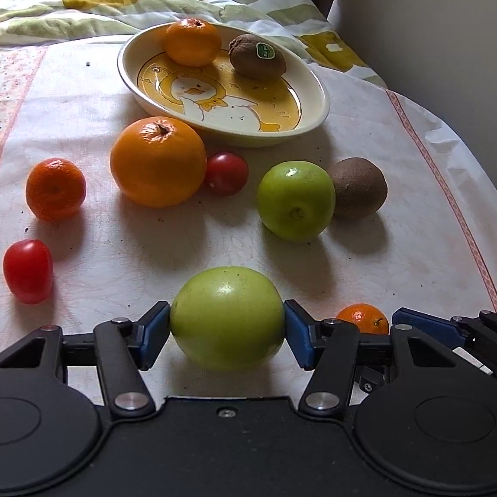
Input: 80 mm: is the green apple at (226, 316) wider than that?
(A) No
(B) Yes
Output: A
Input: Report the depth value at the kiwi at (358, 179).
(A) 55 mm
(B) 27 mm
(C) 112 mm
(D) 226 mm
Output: D
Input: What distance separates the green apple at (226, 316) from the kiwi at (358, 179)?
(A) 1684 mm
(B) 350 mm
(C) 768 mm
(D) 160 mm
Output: D
